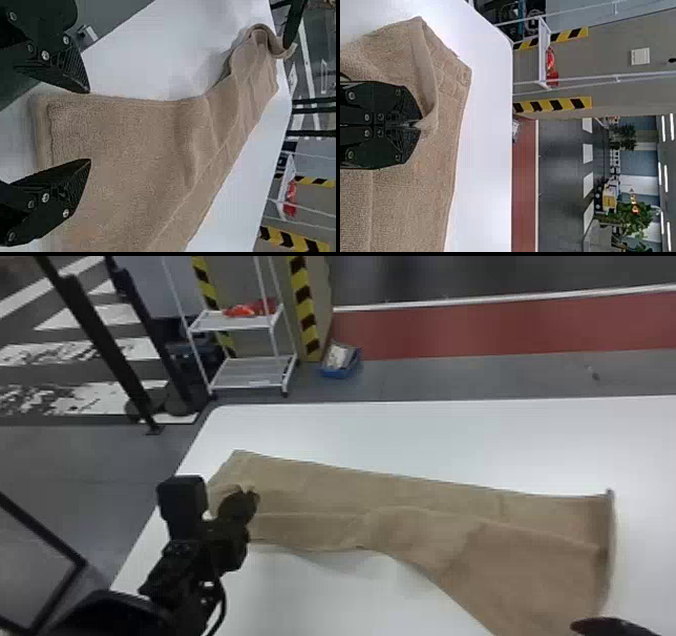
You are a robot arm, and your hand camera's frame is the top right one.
Judging by eye, the towel at (442, 142) is 1 foot from the camera.
Judging by eye, the spot at (612, 235) is 28 feet from the camera.
Relative to the spot at (558, 189), the spot at (641, 226) is further back by 12 feet.
